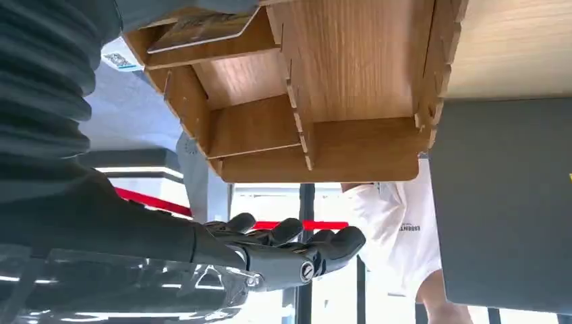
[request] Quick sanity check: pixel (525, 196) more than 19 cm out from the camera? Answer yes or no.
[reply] Yes.
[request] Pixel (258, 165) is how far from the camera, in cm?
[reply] 29.6 cm.
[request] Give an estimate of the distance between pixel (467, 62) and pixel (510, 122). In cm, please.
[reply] 11.1 cm.
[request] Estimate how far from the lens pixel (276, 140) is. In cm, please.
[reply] 25.7 cm.
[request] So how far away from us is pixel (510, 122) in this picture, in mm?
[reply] 357 mm.
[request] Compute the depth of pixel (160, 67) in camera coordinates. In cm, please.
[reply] 20.4 cm.
